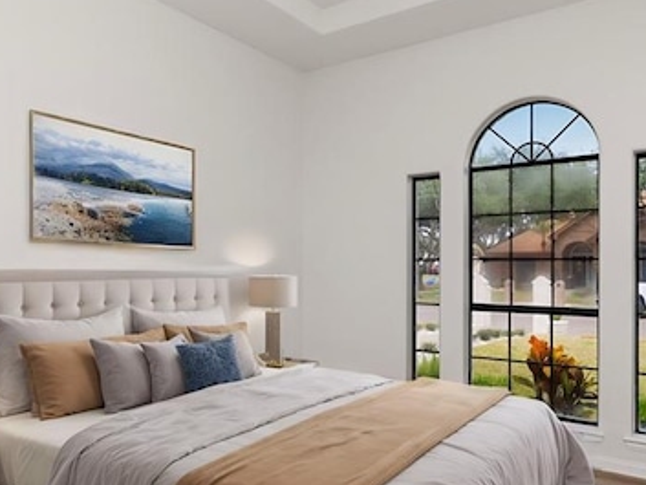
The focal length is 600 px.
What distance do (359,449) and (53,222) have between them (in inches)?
88.4

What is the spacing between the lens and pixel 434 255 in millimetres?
4890

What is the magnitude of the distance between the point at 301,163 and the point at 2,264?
2.93 m

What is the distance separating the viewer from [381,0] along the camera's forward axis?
444 centimetres

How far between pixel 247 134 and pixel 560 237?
99.3 inches

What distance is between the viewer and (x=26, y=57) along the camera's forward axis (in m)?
3.32

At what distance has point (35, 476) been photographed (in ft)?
7.98

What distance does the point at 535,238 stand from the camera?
176 inches

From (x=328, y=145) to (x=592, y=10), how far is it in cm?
224

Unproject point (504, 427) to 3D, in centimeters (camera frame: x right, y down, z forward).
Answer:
(79, 82, 264)

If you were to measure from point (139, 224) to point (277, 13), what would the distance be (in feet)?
5.90

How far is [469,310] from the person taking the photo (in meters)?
4.70

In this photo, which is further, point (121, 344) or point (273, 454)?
point (121, 344)

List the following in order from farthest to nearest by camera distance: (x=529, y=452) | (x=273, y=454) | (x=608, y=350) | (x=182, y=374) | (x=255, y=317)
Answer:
(x=255, y=317) → (x=608, y=350) → (x=182, y=374) → (x=529, y=452) → (x=273, y=454)

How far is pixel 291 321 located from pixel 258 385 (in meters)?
2.08

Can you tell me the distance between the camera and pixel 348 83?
5297 millimetres

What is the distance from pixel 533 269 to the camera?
445 cm

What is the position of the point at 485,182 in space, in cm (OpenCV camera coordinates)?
(124, -46, 468)

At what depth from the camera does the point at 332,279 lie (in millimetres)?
5293

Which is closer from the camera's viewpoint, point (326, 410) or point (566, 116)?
point (326, 410)

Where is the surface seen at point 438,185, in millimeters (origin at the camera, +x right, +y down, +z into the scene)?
(918, -450, 4887)

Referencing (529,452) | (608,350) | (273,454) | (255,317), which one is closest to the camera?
(273,454)
